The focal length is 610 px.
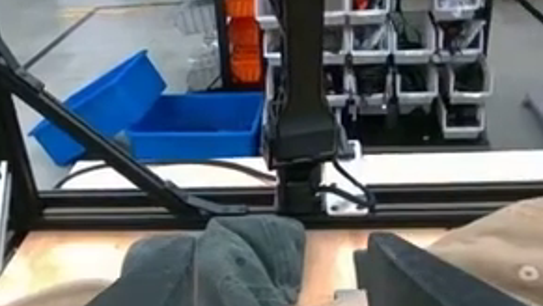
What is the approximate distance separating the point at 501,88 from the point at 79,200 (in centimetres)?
266.2

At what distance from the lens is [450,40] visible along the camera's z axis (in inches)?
89.97

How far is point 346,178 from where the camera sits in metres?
0.778

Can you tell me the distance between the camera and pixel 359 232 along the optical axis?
740mm

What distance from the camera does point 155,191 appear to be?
746mm

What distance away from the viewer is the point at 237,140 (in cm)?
237.8

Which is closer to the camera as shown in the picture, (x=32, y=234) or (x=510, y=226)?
(x=510, y=226)

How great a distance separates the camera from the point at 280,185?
0.748 meters

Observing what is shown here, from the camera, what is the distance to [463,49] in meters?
2.269

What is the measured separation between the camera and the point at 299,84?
2.130 ft

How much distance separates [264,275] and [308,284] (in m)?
0.066

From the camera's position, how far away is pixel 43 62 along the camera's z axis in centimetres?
353.7

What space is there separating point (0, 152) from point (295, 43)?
389mm

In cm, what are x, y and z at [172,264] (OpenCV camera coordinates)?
(-1.5, 1.7, 8.9)

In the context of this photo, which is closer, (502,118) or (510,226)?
(510,226)

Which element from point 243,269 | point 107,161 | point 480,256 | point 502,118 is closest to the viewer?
point 480,256

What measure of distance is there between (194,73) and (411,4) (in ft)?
3.653

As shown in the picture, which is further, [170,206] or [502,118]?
[502,118]

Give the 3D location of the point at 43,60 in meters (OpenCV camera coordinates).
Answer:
(-1.392, -0.563, 3.572)

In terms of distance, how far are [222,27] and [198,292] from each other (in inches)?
89.28

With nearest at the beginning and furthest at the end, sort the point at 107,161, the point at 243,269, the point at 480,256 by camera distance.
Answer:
the point at 480,256
the point at 243,269
the point at 107,161

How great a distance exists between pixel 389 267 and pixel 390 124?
7.775 feet

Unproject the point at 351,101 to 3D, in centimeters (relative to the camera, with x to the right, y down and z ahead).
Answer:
(30.4, -19.8, 236.8)
